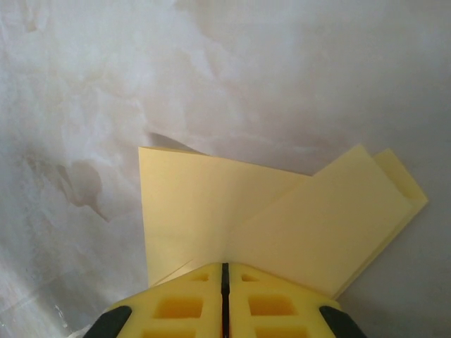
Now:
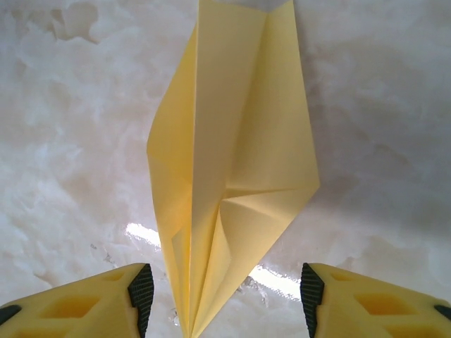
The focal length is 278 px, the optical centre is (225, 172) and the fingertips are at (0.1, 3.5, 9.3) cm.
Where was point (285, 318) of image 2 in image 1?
out of view
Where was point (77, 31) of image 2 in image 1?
[86, 199]
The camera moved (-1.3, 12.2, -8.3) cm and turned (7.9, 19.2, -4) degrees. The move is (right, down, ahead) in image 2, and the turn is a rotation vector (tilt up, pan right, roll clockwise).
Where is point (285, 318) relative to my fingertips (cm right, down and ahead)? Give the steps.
Match in image 1: out of view, so can't triangulate
Depth ≈ 16.7 cm
Right of the camera = (x - centre x) * depth / focal length = (285 - 225) * 16.7 / 278 = 3.6 cm
Down from the camera = (y - centre y) * depth / focal length = (318 - 172) * 16.7 / 278 = 8.8 cm
Offset = (right, down, depth) - fingertips = (3.6, 8.8, 16.7) - (0.1, 3.5, 9.3) = (3.5, 5.3, 7.4) cm
Would closing now pinch that exact spot? no
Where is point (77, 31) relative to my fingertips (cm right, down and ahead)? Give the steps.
Match in image 1: (86, 199)
Lens distortion: small
Without the rotation = (86, 199) rotated by (-7.9, -19.2, 4) degrees = (-71, 236)
Parallax in y = 236 - 31 = 205 px
Pixels from centre = 236 - 172 = 64 px
Depth = (focal length * move down - pixels from centre * move ahead) / parallax = (278 * 12.2 - 64 * (-8.3)) / 205 = (3391.6 - (-531.2)) / 205 = 3922.8 / 205 = 19.1 cm
Right of the camera ≈ -10.3 cm
Down from the camera ≈ -9.8 cm
Offset = (right, down, depth) - fingertips = (-10.3, -9.8, 19.1) - (0.1, 3.5, 9.3) = (-10.4, -13.3, 9.8) cm
Would closing now pinch that exact spot? no
